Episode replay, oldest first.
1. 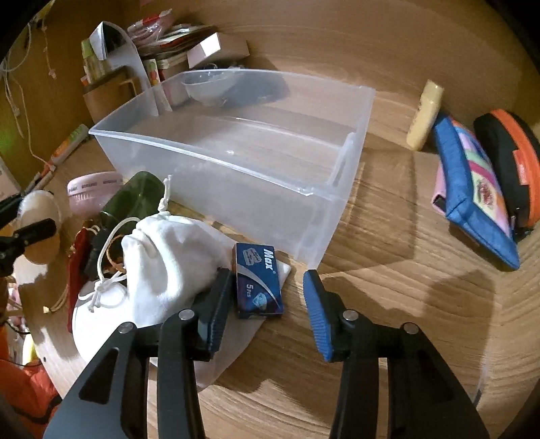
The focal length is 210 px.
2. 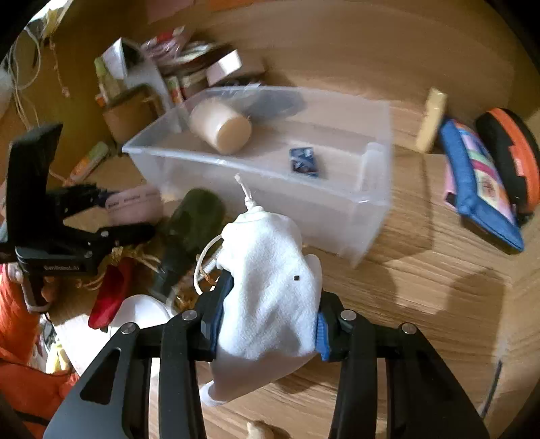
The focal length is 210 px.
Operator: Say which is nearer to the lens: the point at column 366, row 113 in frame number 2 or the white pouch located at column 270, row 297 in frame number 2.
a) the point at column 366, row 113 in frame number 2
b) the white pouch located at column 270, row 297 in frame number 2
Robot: b
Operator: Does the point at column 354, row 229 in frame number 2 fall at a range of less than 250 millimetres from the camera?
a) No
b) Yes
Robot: b
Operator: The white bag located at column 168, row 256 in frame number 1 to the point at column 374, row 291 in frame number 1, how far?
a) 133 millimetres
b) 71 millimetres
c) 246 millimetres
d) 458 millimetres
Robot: a
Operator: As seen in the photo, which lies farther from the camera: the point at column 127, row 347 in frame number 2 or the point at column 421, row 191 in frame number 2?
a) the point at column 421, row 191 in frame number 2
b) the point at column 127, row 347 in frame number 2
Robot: a
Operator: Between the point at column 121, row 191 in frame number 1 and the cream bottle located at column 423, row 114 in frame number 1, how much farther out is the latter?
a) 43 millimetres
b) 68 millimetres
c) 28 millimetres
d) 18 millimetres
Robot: a
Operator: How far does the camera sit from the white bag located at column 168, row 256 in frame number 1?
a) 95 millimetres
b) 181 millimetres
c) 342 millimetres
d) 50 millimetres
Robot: a
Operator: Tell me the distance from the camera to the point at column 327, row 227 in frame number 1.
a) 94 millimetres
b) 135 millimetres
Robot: a
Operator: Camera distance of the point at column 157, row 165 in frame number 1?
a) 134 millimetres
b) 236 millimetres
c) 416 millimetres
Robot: a
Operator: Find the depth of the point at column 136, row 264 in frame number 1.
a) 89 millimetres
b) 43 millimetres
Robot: a
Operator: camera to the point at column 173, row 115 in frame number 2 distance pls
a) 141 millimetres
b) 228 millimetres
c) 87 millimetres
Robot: b
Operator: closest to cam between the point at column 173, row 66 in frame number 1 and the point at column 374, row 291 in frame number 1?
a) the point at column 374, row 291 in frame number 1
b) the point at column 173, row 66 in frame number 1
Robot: a
